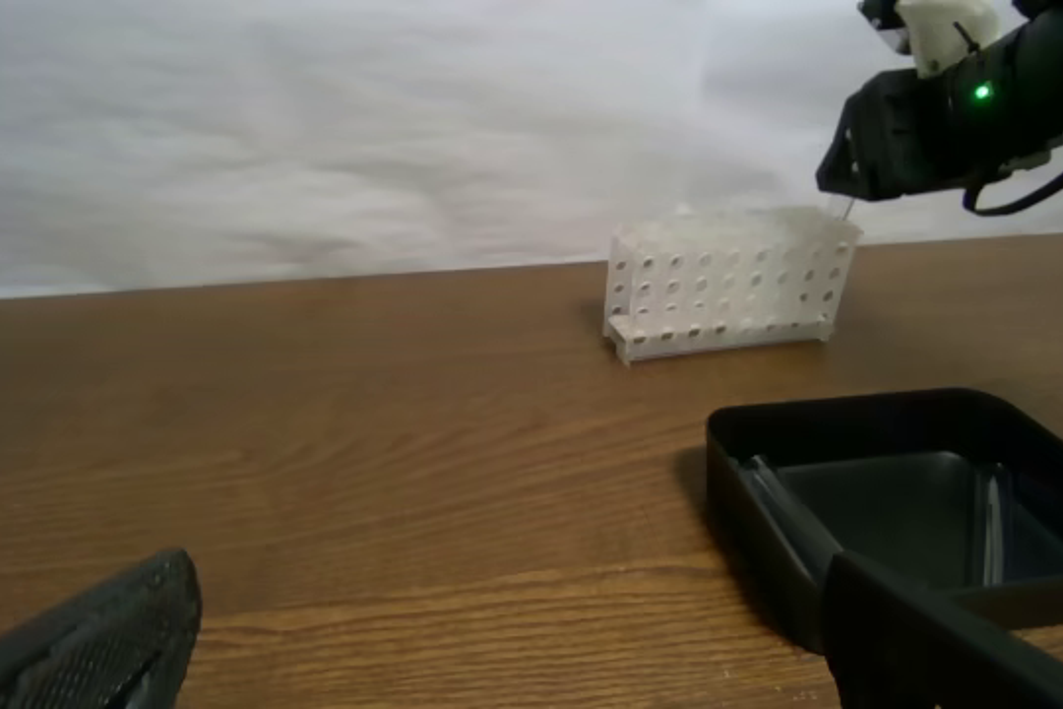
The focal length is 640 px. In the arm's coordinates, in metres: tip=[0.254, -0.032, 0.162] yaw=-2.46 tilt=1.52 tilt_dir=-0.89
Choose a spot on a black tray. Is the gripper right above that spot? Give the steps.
Black tray: at (918, 479)
Going straight down, the gripper lands: below the image
Error right in the image ≈ 0.226 m
Error up in the image ≈ 0.233 m
Image right, in the arm's axes = (cos(yaw), sin(yaw)) = (cos(-2.46), sin(-2.46)) = (-0.777, -0.630)
Image up, in the arm's axes = (-sin(yaw), cos(yaw)) = (0.630, -0.777)
Move = error right · image right + error up · image up = 0.226 · (-0.777, -0.630) + 0.233 · (0.630, -0.777) = (-0.029, -0.323) m
New position = tip + move = (0.254, -0.032) + (-0.029, -0.323) = (0.225, -0.355) m
Distance to move = √((-0.029)² + (-0.323)²) = 0.324 m
Lined up (within 0.02 m)? 0.324 ≥ 0.02, so no
